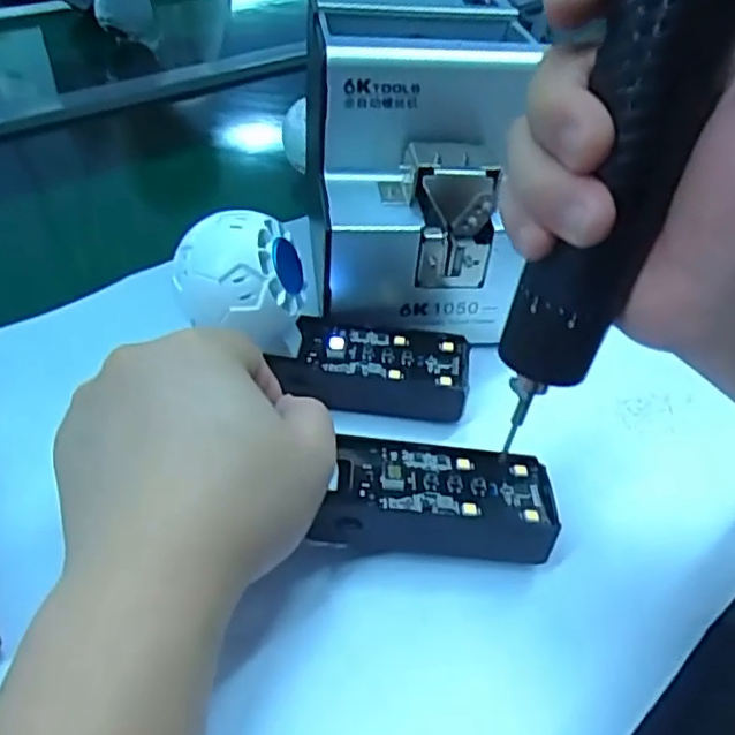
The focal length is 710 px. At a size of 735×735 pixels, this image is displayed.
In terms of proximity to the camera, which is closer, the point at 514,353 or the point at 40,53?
the point at 514,353

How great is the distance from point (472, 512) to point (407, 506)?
0.027 metres

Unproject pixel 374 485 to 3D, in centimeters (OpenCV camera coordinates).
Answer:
(0.3, 4.9, 29.4)

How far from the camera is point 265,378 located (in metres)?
0.306

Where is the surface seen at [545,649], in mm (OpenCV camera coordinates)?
(70, 112, 283)

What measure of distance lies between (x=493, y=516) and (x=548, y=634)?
52 millimetres

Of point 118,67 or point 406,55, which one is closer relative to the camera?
point 406,55

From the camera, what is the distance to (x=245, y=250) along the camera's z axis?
0.318 meters

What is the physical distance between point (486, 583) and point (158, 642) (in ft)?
0.492

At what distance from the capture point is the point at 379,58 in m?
0.355

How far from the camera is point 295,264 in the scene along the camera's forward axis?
345 mm

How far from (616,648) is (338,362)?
0.178 metres

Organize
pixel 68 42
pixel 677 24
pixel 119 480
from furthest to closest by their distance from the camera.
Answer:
pixel 68 42, pixel 119 480, pixel 677 24

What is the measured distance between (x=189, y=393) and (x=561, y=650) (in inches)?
6.98

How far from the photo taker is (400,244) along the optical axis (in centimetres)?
36.0

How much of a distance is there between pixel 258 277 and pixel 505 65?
16.9 centimetres

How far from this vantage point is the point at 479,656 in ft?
0.905

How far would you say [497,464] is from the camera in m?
0.313

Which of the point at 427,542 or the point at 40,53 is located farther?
the point at 40,53

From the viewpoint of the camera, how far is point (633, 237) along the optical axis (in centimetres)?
22.2

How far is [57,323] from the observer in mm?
414

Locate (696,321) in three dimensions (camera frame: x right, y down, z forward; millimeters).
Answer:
(104, -14, 225)

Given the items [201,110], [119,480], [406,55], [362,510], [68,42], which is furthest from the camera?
[68,42]
